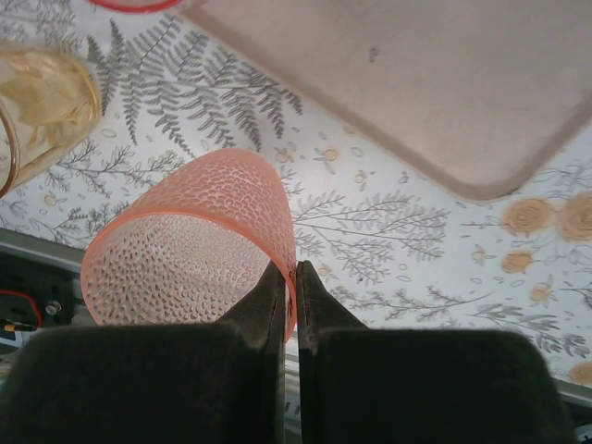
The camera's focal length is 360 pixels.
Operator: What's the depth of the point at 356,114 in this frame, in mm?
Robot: 233
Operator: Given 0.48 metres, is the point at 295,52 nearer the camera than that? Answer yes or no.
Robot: yes
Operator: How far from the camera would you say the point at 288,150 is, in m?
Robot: 0.250
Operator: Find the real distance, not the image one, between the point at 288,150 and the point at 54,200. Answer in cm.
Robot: 19.2
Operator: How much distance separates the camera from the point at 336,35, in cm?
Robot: 21.3
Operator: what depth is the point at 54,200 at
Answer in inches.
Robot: 11.2
